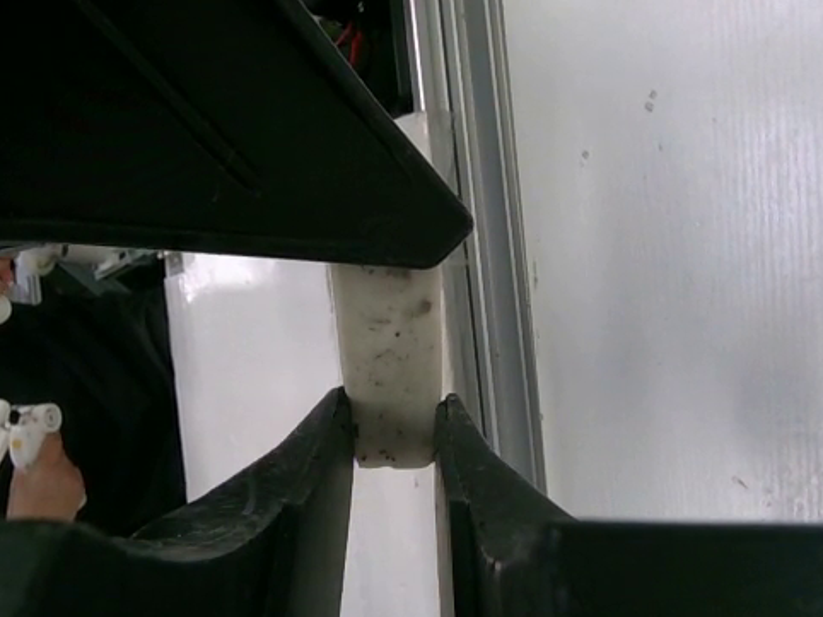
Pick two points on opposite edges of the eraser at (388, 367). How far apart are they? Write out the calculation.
Real size ≈ 2.0 cm
Endpoints: (342, 367), (441, 367)
Size in pixels = 441 - 342 = 99 px
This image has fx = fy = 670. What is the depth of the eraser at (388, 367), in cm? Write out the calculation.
Depth = focal length * real size / size in pixels = 670 * 2.0 / 99 = 13.5 cm
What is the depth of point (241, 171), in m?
0.107
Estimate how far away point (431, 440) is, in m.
0.145
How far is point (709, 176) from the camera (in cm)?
26.9
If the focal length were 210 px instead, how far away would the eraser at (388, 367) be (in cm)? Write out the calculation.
Depth = focal length * real size / size in pixels = 210 * 2.0 / 99 = 4.2 cm
